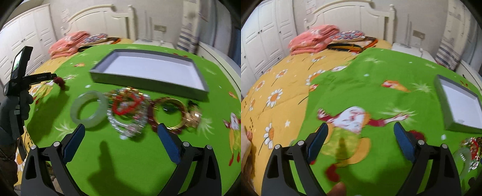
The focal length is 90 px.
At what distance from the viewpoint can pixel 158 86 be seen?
179mm

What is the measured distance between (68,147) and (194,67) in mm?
355

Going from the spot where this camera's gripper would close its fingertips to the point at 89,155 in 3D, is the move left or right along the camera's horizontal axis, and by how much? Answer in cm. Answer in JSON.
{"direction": "left", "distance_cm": 5.1}

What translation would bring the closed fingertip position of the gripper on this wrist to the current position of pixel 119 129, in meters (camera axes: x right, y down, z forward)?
(-0.003, 0.009, 0.010)

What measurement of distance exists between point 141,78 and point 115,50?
20.6 centimetres

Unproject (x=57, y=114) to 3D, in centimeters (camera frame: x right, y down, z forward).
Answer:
(-15.1, 3.4, 18.2)

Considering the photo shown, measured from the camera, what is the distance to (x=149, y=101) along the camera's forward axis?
16.4 centimetres

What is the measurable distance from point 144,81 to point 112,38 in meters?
1.207

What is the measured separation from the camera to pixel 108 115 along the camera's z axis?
154 mm

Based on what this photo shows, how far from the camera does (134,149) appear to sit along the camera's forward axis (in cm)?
12.1

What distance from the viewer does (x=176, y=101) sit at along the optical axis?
0.152 meters

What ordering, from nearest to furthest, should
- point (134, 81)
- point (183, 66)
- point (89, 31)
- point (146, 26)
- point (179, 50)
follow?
point (134, 81) → point (183, 66) → point (179, 50) → point (146, 26) → point (89, 31)

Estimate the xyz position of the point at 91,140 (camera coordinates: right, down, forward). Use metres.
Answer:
(-0.049, 0.067, 0.136)

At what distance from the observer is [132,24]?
0.969 meters

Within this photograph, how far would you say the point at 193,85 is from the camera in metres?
0.186

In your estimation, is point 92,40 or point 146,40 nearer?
point 92,40

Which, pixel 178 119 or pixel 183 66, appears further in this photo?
pixel 183 66

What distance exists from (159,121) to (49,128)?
229 mm

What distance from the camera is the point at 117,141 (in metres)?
0.132

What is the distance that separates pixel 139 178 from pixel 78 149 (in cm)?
10.4

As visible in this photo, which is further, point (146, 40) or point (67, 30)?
point (67, 30)

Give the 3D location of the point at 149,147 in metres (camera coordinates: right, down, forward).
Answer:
(0.042, 0.070, 0.119)

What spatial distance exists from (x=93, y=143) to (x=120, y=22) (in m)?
1.455

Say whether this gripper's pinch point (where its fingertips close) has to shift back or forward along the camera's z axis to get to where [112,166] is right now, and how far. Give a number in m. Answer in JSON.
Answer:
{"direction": "back", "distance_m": 0.022}

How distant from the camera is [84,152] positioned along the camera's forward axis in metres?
0.121

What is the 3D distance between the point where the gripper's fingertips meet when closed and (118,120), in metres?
0.028

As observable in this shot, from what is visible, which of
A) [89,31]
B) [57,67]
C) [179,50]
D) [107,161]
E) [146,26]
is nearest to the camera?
[107,161]
